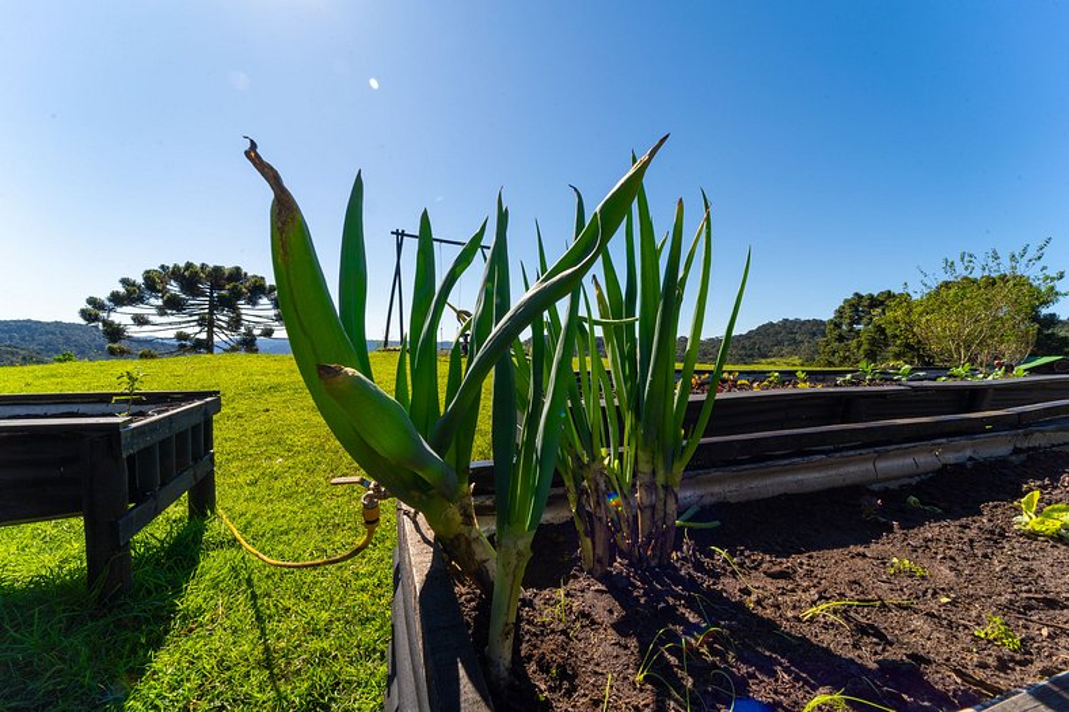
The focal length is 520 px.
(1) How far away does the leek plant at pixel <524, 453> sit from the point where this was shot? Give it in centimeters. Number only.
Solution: 61.3
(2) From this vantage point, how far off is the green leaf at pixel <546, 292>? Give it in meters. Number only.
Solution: 0.465
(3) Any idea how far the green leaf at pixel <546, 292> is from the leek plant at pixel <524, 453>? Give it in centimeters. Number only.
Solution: 22.7
